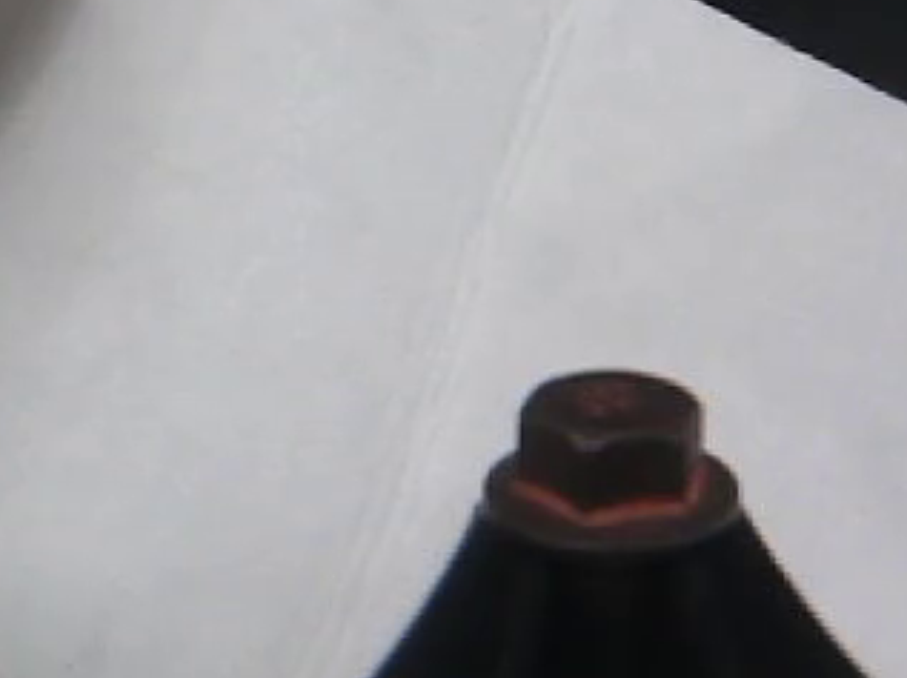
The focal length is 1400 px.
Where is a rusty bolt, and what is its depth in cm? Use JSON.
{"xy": [610, 439], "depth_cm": 10.8}
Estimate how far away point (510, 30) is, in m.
0.406
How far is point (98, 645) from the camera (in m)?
0.313
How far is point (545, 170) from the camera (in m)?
0.394
